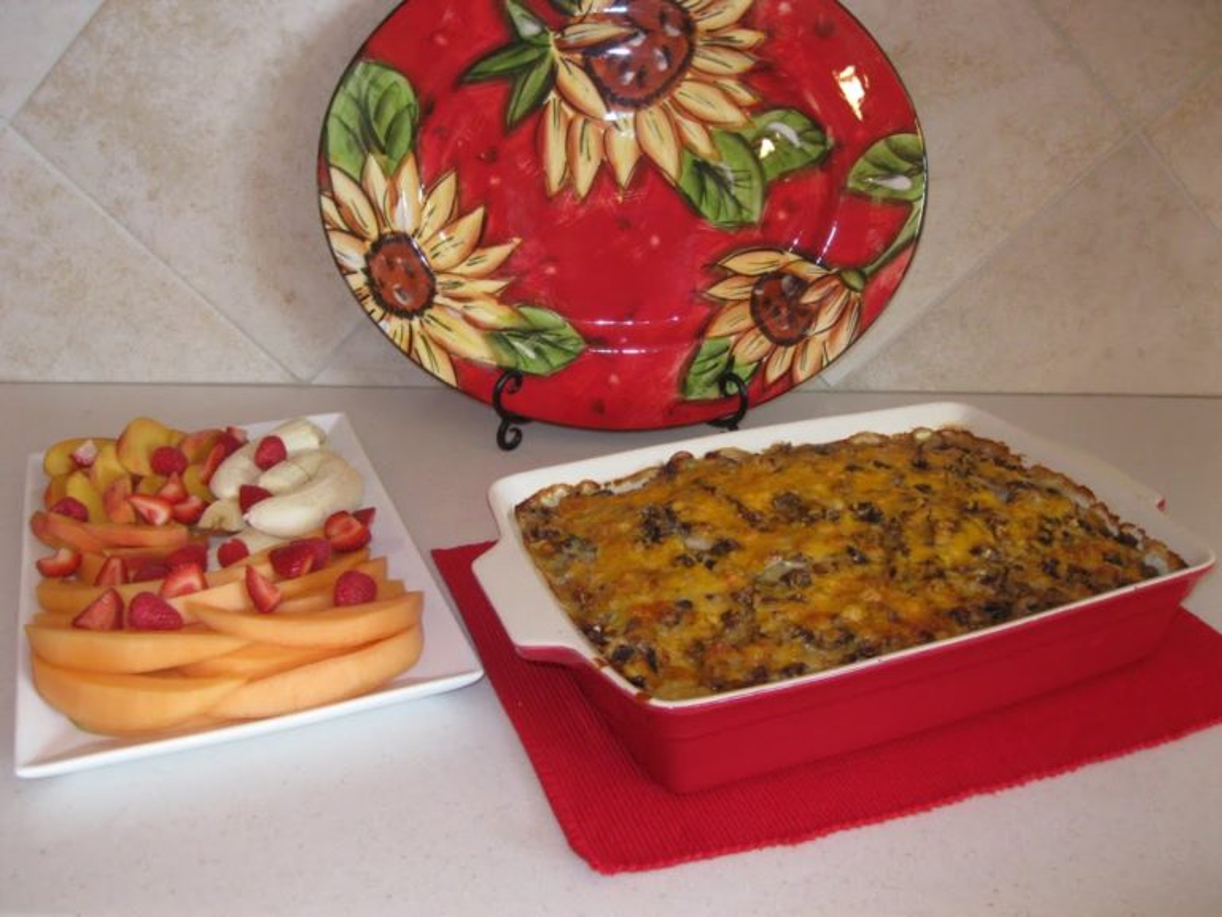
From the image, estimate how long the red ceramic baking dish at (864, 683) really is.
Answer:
35.2 cm.
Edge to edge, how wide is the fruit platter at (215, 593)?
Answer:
22.6 cm or so.
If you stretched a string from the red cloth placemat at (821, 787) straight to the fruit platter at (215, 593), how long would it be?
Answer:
My estimate is 33.8 cm.
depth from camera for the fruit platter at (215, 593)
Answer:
I'd say 101.3 cm.
